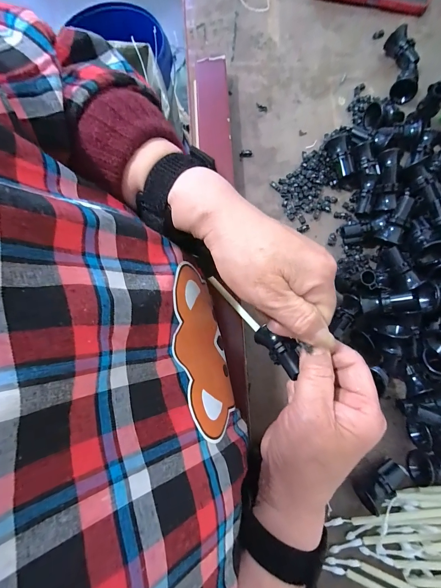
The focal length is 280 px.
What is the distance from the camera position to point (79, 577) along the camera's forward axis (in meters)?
0.114

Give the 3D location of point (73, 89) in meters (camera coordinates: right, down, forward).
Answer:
(-0.097, -0.137, 0.201)

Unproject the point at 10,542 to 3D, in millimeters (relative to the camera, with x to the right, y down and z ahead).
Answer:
(-75, 91, 106)

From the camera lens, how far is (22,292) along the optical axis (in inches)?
5.04

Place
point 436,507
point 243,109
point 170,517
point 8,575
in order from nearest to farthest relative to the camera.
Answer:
point 8,575 → point 170,517 → point 436,507 → point 243,109

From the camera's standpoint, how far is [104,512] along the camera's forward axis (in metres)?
0.130

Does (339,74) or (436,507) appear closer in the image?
(436,507)

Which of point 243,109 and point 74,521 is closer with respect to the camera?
point 74,521

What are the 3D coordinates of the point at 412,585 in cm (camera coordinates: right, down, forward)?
(17.2, 26.0, 23.7)

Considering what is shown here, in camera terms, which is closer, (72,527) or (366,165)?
(72,527)

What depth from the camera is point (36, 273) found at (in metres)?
0.134

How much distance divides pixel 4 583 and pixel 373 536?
298 millimetres

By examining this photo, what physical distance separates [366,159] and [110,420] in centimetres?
35.7

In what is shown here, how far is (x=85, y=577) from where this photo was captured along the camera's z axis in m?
0.115

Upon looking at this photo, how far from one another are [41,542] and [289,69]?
0.507m

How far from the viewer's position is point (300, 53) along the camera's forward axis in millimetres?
388

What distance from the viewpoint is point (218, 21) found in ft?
1.330

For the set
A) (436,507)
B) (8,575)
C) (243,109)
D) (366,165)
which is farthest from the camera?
(243,109)

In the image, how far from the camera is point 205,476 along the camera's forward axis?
169 mm

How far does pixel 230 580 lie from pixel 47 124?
0.306 metres

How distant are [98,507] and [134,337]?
0.262 feet

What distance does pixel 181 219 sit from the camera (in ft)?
0.659

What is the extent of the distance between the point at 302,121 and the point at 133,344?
36.2cm
